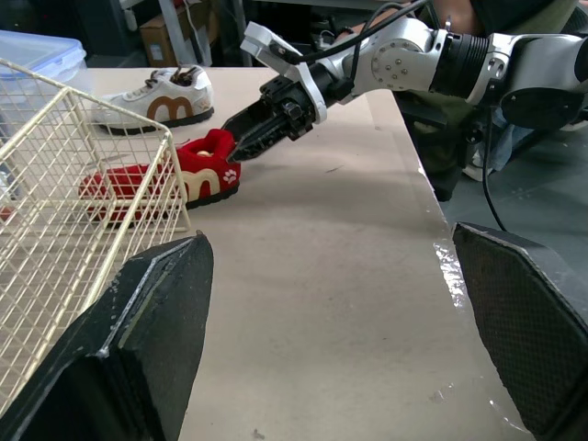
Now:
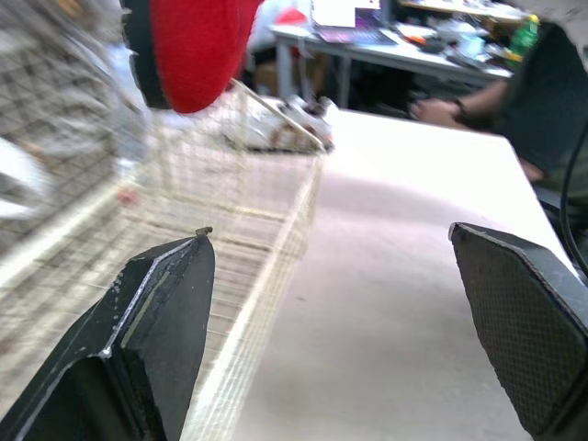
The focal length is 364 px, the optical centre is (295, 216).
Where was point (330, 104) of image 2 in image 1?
[199, 70]
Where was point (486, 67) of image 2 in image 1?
out of view
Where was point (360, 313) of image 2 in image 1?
[240, 277]
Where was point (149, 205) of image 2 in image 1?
[18, 217]
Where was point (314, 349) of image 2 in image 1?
hidden
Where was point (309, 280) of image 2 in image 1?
hidden
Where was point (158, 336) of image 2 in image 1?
on the gripper
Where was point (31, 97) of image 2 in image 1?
out of view
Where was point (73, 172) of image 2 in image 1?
out of view
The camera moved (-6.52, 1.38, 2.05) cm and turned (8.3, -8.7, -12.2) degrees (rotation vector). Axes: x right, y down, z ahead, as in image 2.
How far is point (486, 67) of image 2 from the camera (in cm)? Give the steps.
In image 1: out of view, so can't triangulate
Depth by eye ≈ 120.3 cm
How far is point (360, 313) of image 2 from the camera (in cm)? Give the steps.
In image 1: (240, 277)
Lens distortion: small
Without the rotation = (240, 277) rotated by (-8.3, 8.7, 12.2) degrees = (277, 324)
Shift in x = 277 - 360 = -83 px
Pixels from centre = 277 - 295 = -18 px
Depth = (focal length × move right - pixels from centre × move ahead) / shift = (364 × (-6.52) - (-18) × 2.05) / (-83) = (-2373.28 - (-36.9)) / (-83) = -2336.38 / (-83) = 28.1 cm
